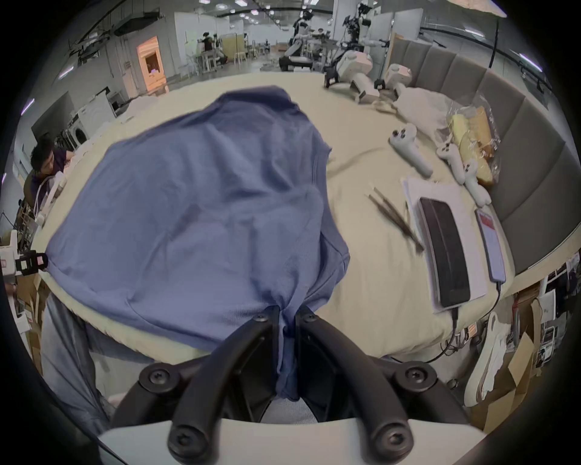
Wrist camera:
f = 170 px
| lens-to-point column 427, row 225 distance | 0.193 metres. |
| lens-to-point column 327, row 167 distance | 0.248 metres. |
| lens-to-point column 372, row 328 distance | 0.144 metres. |
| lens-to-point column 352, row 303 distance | 0.158 metres. |
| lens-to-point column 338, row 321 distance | 0.149 metres. |
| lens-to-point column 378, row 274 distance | 0.172 metres. |
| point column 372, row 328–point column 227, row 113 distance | 0.440 metres. |
